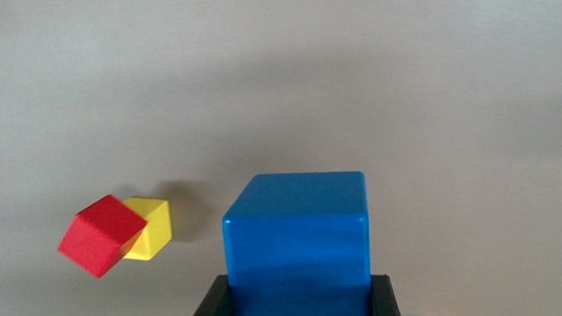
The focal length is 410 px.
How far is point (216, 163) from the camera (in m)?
0.444
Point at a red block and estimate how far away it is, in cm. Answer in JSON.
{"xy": [101, 236], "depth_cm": 37.4}
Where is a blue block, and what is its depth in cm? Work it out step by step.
Location: (298, 254)
Endpoints: (226, 259), (369, 256)
Span in the image = √((369 - 226)² + (259 - 256)²) = 143 px
Actual span ≈ 5.2 cm
Depth = focal length · actual span / span in the image = 410 · 5.2 / 143 = 14.9 cm
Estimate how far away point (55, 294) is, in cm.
53.7
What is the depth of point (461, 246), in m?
0.430
